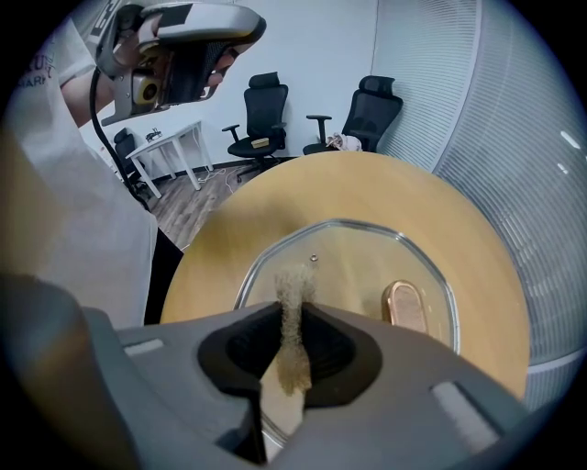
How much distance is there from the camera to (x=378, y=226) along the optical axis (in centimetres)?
20.8

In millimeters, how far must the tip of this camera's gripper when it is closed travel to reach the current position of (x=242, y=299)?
69

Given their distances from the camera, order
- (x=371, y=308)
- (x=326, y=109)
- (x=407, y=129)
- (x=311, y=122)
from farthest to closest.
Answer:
(x=311, y=122) → (x=326, y=109) → (x=407, y=129) → (x=371, y=308)

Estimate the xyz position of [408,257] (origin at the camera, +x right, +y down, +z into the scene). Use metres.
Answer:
(0.178, 0.037, 0.179)

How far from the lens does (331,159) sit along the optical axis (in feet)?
1.240

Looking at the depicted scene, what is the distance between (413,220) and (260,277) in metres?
0.305

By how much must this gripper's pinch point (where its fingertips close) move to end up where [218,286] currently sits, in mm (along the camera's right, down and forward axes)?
(-88, 13, 48)

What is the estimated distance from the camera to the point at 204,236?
0.201m

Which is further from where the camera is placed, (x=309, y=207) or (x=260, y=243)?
(x=309, y=207)

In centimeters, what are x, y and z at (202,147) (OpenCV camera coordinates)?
(-126.9, -119.4, 151.5)

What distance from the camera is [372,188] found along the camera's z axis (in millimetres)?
290

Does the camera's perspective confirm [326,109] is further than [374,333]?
Yes

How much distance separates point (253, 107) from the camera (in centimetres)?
118.9

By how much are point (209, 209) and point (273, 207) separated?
4.526 feet

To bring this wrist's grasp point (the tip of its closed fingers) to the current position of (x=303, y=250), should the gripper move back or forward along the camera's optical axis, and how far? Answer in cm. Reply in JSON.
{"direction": "forward", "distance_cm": 8.1}

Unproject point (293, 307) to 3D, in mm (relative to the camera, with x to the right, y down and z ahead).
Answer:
(0, 56, 98)

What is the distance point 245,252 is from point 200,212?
146.2cm

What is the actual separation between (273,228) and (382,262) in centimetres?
16.9

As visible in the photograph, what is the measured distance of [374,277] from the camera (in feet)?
0.537

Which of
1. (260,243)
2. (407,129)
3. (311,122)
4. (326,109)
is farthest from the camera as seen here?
(311,122)

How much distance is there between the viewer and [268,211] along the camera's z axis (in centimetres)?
23.5

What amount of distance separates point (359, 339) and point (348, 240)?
156 millimetres

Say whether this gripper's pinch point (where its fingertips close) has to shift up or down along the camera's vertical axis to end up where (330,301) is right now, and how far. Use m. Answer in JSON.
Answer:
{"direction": "down", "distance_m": 0.025}

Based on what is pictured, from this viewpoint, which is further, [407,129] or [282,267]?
[407,129]

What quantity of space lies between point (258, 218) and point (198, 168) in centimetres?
231.1

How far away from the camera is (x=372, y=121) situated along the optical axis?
867mm

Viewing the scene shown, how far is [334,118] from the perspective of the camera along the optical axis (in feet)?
4.512
